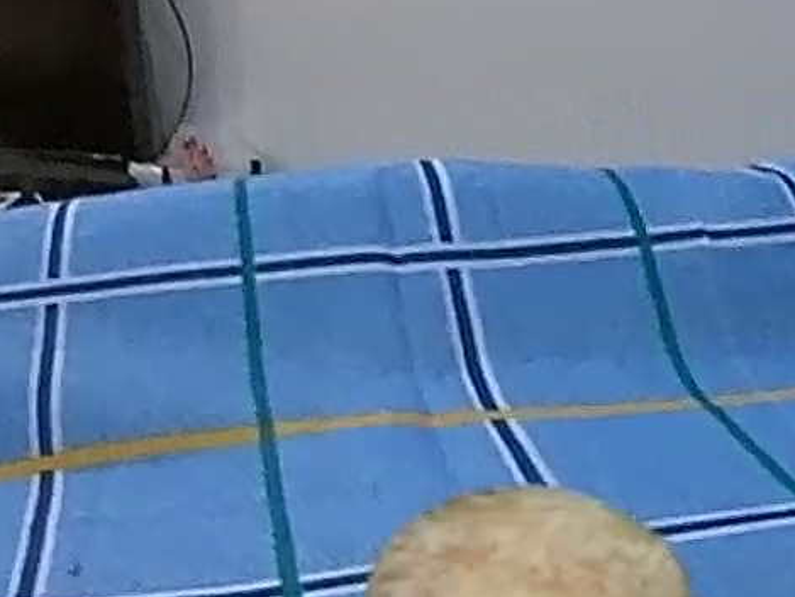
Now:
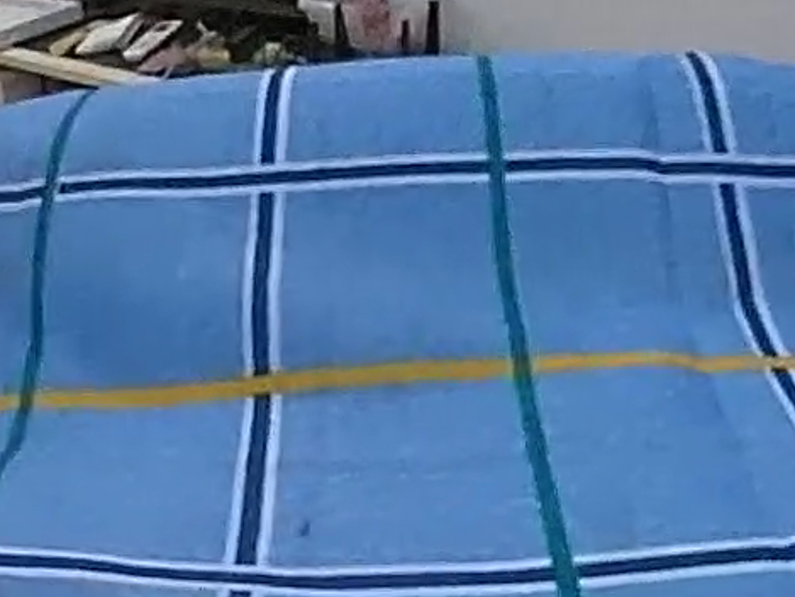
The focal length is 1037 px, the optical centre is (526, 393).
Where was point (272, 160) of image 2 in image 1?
[56, 276]
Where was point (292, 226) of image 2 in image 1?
[73, 330]
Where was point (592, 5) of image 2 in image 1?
[408, 154]
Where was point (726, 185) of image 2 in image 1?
[452, 270]
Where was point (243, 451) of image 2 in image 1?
[28, 516]
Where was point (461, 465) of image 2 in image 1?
[210, 514]
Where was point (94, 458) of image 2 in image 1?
out of view
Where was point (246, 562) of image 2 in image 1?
out of view
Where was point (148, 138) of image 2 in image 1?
out of view
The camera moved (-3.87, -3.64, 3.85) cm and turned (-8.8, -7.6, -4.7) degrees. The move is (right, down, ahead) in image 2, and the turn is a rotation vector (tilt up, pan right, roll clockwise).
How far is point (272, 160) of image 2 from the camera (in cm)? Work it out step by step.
Same point in image 1: (56, 276)
Lens distortion: too large to triangulate
Depth ≈ 33.9 cm
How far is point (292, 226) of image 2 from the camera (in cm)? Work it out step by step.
Same point in image 1: (73, 330)
Lens distortion: too large to triangulate
Depth ≈ 32.8 cm
